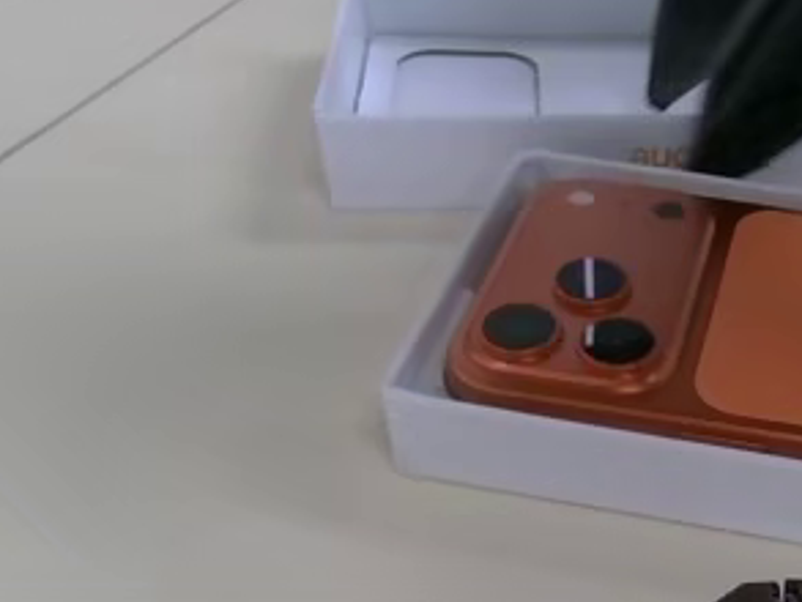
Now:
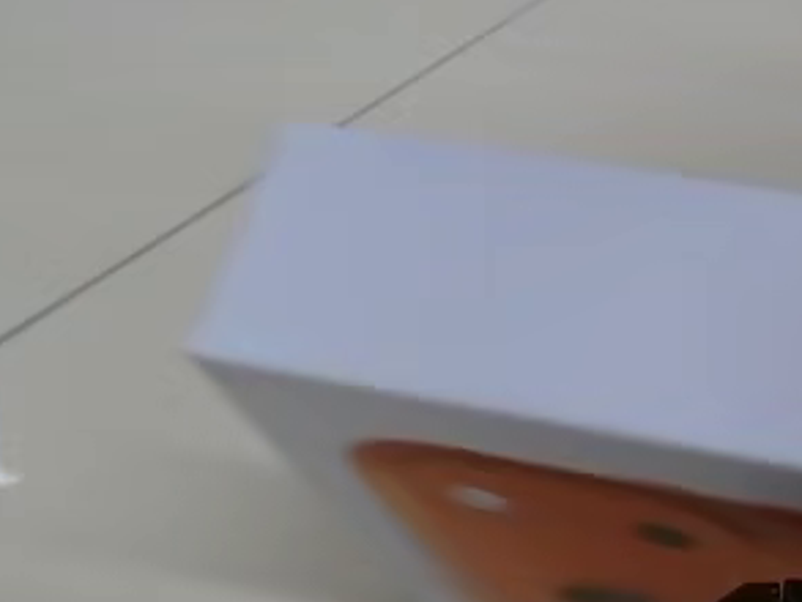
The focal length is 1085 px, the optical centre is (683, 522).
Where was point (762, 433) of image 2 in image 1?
moved
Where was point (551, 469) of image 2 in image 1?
moved
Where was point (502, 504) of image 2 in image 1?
moved
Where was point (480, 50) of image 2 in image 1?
[214, 24]
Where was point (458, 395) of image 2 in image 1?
moved
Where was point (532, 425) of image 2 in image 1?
moved
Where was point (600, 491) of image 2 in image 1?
moved
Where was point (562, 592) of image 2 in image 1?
moved
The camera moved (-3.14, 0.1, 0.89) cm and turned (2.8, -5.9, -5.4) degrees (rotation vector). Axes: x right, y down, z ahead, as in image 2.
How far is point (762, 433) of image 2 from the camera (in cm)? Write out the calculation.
Match in image 1: it moved, so can't triangulate
Depth by eye ≈ 9.7 cm
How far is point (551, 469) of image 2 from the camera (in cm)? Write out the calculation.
Match in image 1: it moved, so can't triangulate
Depth by eye ≈ 11.0 cm
